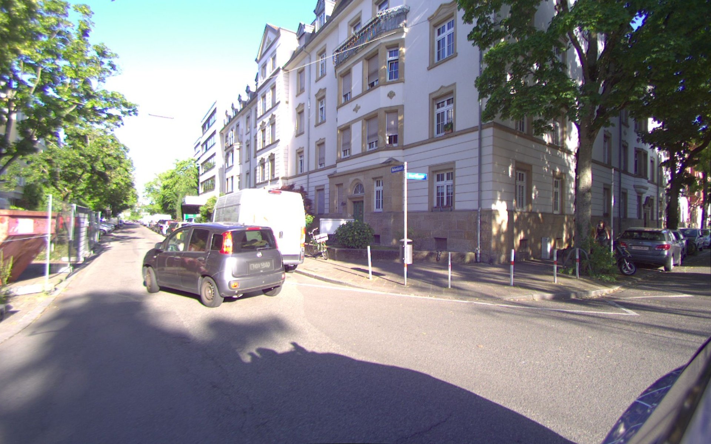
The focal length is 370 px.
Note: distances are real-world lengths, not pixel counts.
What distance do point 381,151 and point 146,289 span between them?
12.7m

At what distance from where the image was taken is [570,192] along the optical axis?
60.5ft

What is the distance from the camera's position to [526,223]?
596 inches

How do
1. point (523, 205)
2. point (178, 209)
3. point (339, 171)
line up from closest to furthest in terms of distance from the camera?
point (523, 205) < point (339, 171) < point (178, 209)

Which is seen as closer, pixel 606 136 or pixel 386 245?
pixel 386 245

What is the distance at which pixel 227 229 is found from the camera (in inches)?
265

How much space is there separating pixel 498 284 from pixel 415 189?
8419 millimetres

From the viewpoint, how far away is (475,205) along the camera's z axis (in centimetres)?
1427

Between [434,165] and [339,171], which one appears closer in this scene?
[434,165]

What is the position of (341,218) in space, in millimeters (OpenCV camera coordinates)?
(-467, 9, 18552)

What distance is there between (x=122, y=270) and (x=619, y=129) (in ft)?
93.0

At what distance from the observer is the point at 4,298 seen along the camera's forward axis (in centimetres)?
735

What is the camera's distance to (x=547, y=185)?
1662 centimetres

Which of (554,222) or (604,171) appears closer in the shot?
(554,222)

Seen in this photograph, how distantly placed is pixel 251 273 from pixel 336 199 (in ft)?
52.7

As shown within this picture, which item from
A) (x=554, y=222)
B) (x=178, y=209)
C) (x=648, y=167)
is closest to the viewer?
(x=554, y=222)

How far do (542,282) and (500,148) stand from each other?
6.09 meters

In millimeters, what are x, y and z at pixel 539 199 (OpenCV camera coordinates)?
(8238, -747, 16063)

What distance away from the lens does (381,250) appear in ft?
46.5

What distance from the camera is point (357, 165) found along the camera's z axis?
20255 mm

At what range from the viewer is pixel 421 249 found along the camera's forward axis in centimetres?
1490

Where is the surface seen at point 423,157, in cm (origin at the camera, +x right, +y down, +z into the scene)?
(331, -265, 1681)

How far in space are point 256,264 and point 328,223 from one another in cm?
1122
